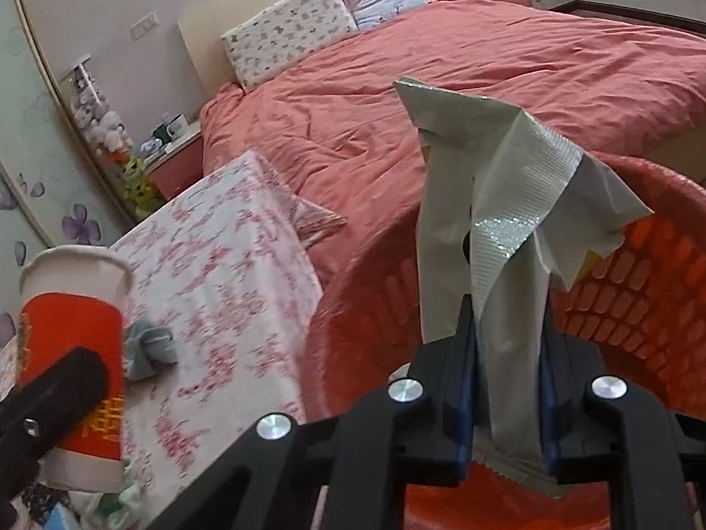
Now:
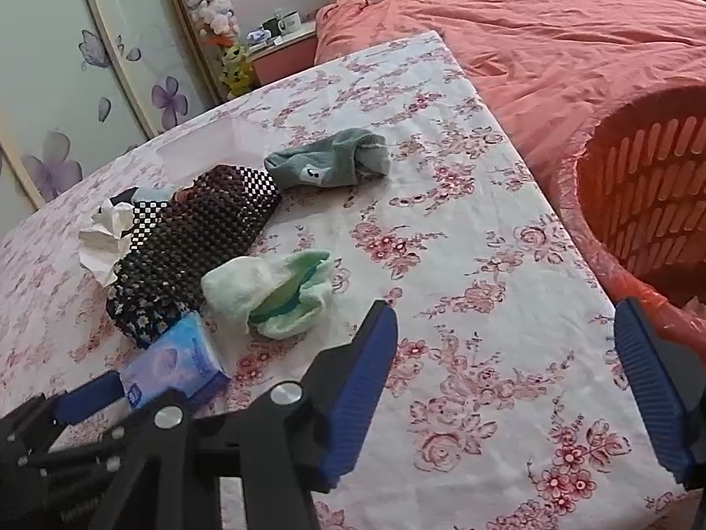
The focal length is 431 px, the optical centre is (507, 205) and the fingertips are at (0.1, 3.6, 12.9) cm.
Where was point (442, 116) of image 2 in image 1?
[224, 279]
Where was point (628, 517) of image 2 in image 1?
out of view
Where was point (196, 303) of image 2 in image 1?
[63, 496]
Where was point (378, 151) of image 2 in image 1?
[159, 344]
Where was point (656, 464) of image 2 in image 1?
out of view
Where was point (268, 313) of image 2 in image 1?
[110, 508]
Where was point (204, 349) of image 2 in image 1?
out of view
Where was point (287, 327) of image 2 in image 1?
[118, 524]
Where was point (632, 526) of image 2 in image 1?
out of view
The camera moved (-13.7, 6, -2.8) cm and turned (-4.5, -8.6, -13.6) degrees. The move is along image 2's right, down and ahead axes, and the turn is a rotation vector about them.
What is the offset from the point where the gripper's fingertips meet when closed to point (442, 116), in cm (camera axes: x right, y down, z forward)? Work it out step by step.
Same point in image 1: (224, 279)
Lens distortion: too large to triangulate
Depth by eye ≈ 35.7 cm
Right of the camera ≈ -5.5 cm
Down from the camera ≈ -7.5 cm
From the fingertips = (right, down, depth) − fingertips = (-5.5, -7.5, 35.7) − (0.1, 3.6, 12.9) = (-5.6, -11.1, 22.8) cm
Is that point where the fingertips would close? no
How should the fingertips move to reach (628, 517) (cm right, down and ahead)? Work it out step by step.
Same point in image 1: out of view, so can't triangulate
Depth by eye ≈ 12.2 cm
Right of the camera ≈ 4.4 cm
Down from the camera ≈ 11.4 cm
From the fingertips = (right, down, depth) − fingertips = (4.4, 11.4, 12.2) − (0.1, 3.6, 12.9) = (4.3, 7.8, -0.7) cm
Is that point where the fingertips would close? no
